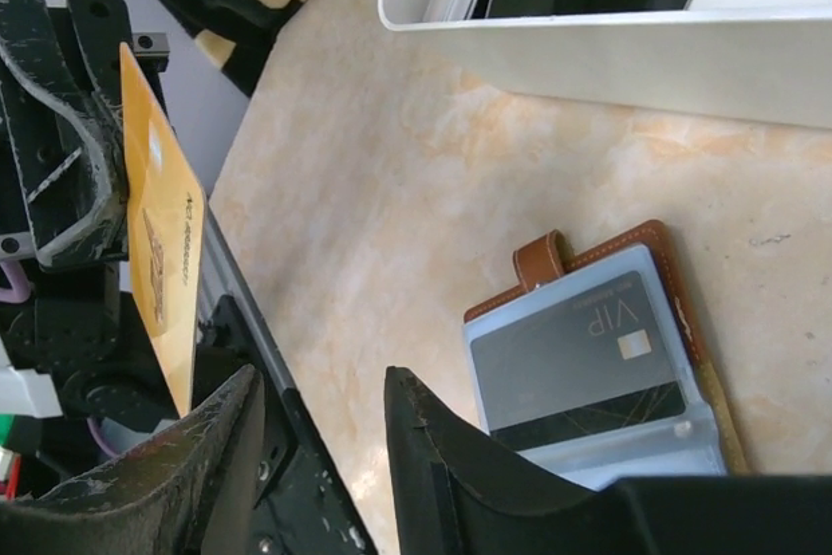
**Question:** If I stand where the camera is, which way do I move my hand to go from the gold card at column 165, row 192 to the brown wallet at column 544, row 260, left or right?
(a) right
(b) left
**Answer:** a

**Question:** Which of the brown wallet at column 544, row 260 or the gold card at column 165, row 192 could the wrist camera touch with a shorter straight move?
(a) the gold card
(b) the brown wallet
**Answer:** a

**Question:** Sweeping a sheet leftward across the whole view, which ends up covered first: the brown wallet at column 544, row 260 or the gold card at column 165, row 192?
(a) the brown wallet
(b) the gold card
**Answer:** a

